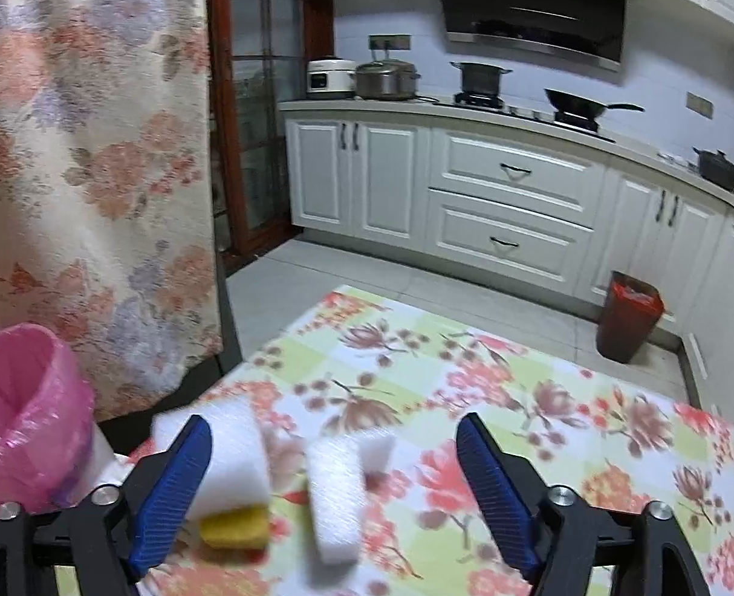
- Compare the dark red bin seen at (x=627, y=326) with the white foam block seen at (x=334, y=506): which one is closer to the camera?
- the white foam block
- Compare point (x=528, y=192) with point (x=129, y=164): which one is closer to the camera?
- point (x=129, y=164)
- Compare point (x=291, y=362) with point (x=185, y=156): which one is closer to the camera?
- point (x=291, y=362)
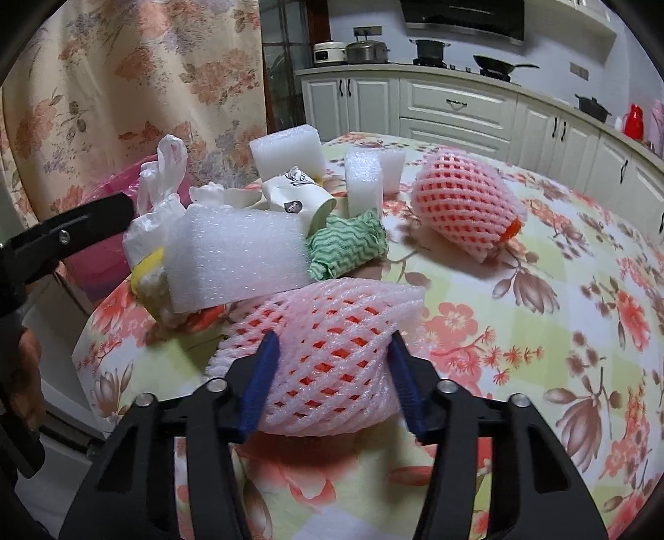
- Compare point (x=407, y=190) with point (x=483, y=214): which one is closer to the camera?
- point (x=483, y=214)
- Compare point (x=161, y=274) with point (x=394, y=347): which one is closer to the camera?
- point (x=394, y=347)
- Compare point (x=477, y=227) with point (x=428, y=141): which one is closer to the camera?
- point (x=477, y=227)
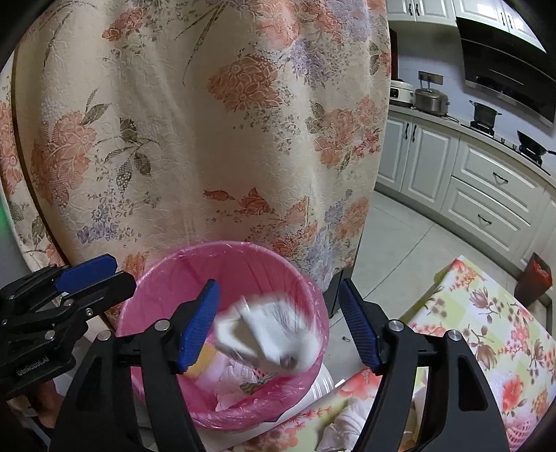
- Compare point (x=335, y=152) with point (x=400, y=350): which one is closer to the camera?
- point (x=400, y=350)
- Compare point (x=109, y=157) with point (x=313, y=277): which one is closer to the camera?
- point (x=109, y=157)
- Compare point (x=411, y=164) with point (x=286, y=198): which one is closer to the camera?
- point (x=286, y=198)
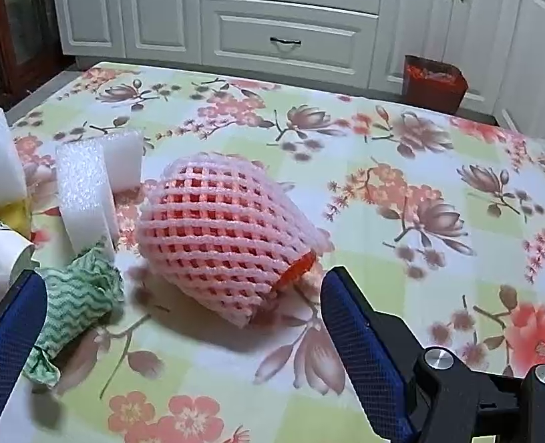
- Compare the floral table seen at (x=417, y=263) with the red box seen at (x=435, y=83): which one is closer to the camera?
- the floral table
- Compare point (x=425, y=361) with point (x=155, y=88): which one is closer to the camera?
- point (x=425, y=361)
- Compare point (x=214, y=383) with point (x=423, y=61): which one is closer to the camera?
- point (x=214, y=383)
